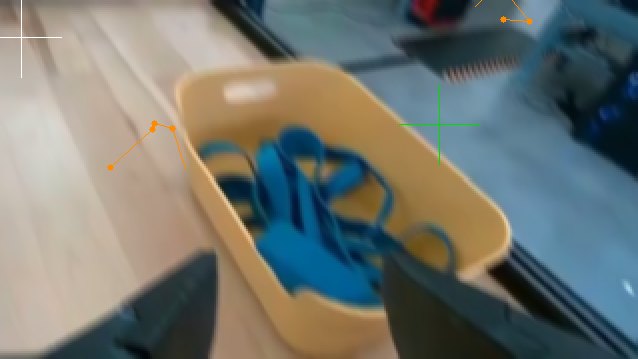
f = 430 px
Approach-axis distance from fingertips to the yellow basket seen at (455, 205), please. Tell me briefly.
Roughly 0.162 m ahead of the tips.
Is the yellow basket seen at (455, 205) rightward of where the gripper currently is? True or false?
true
